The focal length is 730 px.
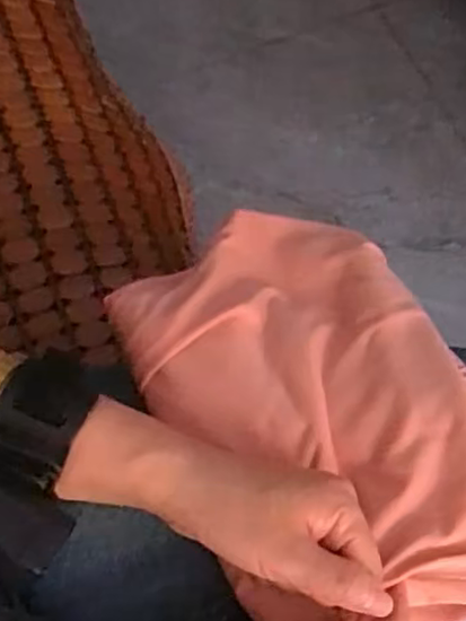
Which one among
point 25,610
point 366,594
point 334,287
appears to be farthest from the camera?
point 334,287

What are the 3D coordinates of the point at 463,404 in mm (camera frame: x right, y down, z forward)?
(123, 50, 372)

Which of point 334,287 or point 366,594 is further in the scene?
point 334,287

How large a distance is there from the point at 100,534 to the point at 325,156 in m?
0.80

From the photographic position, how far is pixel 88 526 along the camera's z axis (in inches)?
14.66

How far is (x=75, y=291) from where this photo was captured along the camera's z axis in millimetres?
542

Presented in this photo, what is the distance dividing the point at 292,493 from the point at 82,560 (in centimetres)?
12.2

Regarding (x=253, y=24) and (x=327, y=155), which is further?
(x=253, y=24)

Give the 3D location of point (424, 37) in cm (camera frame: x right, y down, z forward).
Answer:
(29.1, -40.5, 112.3)

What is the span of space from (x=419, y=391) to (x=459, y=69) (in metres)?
0.85

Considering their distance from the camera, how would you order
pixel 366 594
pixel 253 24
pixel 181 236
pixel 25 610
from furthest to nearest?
1. pixel 253 24
2. pixel 181 236
3. pixel 25 610
4. pixel 366 594

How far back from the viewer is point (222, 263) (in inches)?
17.15

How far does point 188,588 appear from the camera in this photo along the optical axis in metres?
0.39

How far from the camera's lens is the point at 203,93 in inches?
45.92

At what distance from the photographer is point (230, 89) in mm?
1160

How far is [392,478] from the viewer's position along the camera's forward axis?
14.54 inches

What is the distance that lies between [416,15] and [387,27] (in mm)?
47

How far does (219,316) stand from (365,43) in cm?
86.9

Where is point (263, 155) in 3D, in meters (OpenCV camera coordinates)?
(0.048, -0.216, 1.071)

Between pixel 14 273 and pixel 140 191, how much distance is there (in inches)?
5.19

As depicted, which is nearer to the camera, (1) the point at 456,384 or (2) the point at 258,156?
(1) the point at 456,384

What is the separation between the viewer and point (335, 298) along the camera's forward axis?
1.388 feet

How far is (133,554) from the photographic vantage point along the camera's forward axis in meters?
0.38
